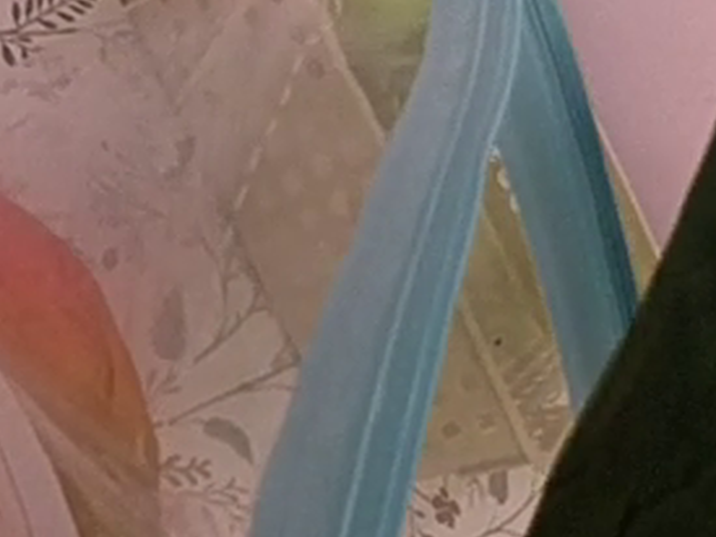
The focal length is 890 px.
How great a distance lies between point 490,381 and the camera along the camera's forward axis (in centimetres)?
28.4

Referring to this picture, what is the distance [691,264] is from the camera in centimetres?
7.9

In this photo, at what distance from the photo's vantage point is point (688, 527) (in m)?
0.076

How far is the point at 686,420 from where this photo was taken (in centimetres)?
7.8

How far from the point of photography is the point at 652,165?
64.9 centimetres

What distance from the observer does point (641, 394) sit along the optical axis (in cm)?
8.2

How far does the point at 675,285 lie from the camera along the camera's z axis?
3.16 inches

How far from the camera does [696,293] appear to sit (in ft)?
0.255

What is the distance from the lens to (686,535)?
0.251ft
